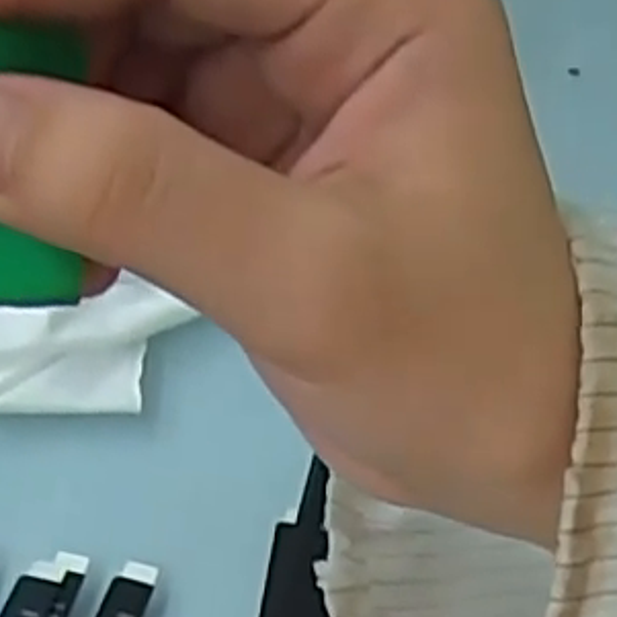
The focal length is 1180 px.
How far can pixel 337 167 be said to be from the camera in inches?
6.61

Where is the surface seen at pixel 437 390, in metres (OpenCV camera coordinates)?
(0.018, 0.011, 0.163)

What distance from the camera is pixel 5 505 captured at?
0.296 meters

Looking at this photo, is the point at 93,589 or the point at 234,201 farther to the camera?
the point at 93,589

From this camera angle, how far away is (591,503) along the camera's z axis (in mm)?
179

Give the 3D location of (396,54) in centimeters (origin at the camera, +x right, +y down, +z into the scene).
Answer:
(1.2, -3.5, 16.6)

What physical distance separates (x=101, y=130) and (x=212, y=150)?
14 millimetres

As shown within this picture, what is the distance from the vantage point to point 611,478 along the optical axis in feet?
0.592

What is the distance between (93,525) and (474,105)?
0.168 metres

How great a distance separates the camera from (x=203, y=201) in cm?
15.2

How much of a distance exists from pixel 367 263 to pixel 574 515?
0.179 ft

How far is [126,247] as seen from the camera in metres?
0.151

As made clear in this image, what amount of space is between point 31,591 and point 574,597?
14.7 cm

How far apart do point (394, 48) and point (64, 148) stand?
4.9cm

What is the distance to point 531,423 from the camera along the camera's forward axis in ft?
0.567

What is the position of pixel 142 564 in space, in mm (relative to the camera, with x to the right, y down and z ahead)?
(-41, 63, 286)

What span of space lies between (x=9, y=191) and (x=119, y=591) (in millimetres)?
154

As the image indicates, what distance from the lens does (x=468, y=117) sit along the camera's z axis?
168 millimetres

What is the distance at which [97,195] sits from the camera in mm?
150
